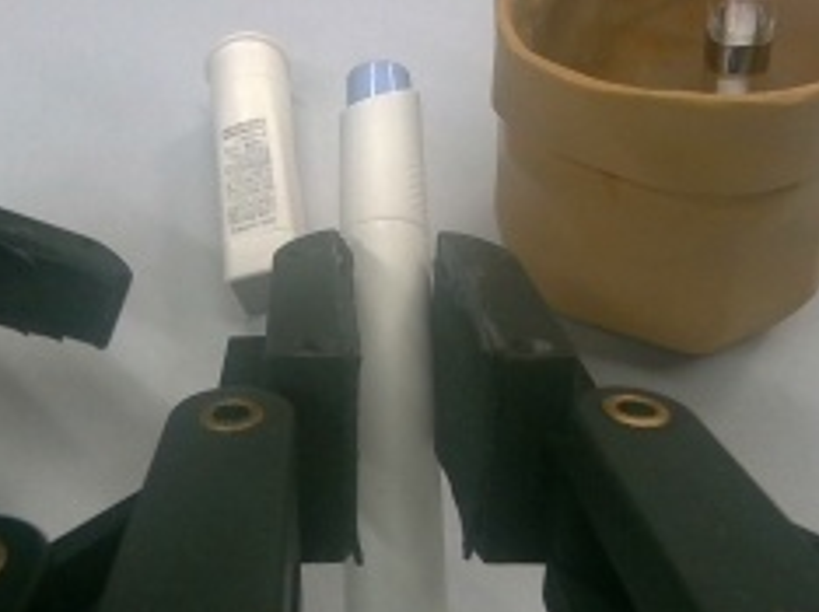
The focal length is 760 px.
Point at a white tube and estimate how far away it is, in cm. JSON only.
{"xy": [260, 204], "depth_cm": 19.5}
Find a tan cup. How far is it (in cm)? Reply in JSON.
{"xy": [673, 187], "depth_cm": 12.2}
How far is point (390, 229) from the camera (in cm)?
9.5
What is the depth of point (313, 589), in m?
0.16
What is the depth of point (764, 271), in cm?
13.8
